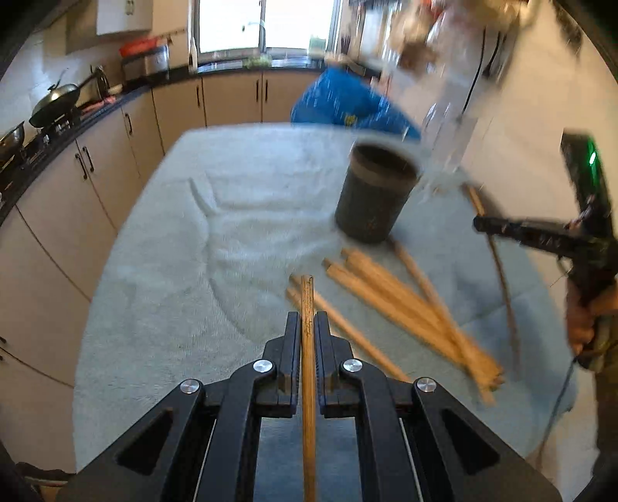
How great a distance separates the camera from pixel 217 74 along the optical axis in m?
1.008

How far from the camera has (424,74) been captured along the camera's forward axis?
0.704m

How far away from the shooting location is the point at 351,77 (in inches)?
25.23

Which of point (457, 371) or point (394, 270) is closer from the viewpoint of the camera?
point (457, 371)

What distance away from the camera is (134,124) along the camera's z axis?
2.969 ft

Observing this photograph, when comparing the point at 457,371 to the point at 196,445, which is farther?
the point at 457,371

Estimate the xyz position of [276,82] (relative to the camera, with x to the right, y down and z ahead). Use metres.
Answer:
(-0.184, -1.026, 1.113)

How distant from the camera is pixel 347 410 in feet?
0.198

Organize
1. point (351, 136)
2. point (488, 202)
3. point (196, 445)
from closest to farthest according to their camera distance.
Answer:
point (196, 445), point (488, 202), point (351, 136)

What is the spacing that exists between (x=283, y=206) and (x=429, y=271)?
0.208 metres

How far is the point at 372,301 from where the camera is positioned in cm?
23.0

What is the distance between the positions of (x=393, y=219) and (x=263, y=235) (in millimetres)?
154

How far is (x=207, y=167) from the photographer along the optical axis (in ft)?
1.179

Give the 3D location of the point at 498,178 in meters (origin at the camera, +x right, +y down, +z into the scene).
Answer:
(0.537, -0.222, 0.480)

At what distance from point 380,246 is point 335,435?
0.218m

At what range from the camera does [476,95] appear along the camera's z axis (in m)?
0.472

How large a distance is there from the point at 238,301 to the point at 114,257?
0.182 meters
